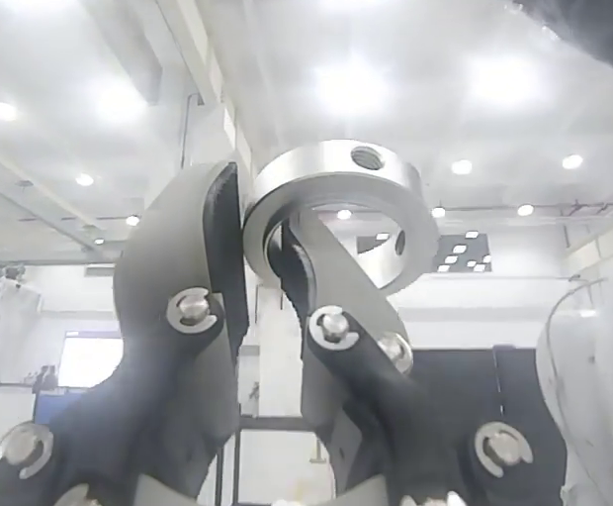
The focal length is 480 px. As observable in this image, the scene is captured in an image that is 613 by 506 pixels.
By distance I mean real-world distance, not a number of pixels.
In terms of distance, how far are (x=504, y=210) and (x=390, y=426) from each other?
331.43 inches

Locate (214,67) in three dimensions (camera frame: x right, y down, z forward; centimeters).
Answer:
(-112.0, -225.2, 553.4)

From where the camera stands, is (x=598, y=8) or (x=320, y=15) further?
(x=320, y=15)

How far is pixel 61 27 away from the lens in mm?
4195

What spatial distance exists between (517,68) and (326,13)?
98.80 inches

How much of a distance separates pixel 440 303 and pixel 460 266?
71.9cm

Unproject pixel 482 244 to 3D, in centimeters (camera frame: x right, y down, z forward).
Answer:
(275.0, -14.7, 761.9)

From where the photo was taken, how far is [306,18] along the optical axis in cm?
514.2

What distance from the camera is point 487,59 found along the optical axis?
18.702 feet

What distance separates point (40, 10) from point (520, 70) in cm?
545.7

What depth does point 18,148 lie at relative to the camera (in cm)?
526.7

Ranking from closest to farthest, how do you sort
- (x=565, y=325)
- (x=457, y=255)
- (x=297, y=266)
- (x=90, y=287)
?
(x=297, y=266) < (x=565, y=325) < (x=90, y=287) < (x=457, y=255)

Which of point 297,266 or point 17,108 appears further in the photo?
point 17,108

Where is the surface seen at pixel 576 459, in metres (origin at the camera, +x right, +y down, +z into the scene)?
(0.236, 0.180, 0.438)

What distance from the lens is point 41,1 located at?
390.8 cm

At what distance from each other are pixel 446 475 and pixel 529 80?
690.0cm

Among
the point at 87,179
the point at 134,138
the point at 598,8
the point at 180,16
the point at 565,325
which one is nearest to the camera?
the point at 598,8

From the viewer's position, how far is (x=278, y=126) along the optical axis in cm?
678.8

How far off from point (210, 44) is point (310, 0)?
131.1 centimetres

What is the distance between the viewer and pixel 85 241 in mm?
6556

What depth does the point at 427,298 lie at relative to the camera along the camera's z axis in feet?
23.425

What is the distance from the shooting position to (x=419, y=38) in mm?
5422

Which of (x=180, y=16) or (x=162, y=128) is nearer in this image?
(x=180, y=16)
